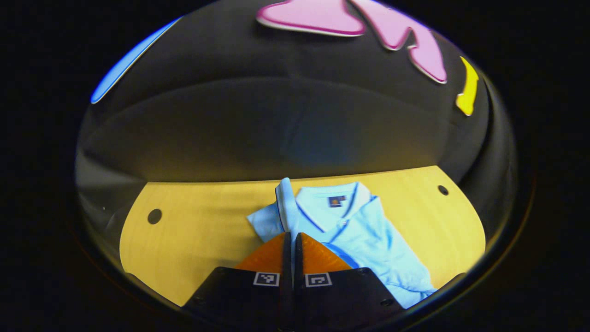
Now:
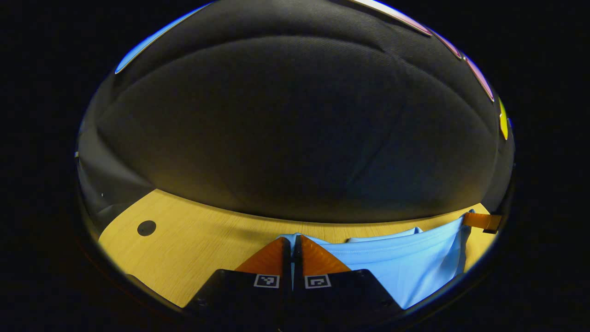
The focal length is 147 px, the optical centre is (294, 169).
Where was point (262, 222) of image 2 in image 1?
[239, 185]
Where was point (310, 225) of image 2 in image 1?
[271, 182]
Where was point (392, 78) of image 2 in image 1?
[297, 89]
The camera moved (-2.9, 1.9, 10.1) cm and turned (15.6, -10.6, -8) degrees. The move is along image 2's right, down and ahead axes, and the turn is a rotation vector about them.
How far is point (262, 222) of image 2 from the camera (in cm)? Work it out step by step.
Same point in image 1: (239, 185)
Lens distortion: too large to triangulate
Estimated depth ≈ 22.8 cm
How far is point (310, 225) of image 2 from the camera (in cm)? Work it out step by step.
Same point in image 1: (271, 182)
Lens distortion: too large to triangulate
Estimated depth ≈ 22.8 cm
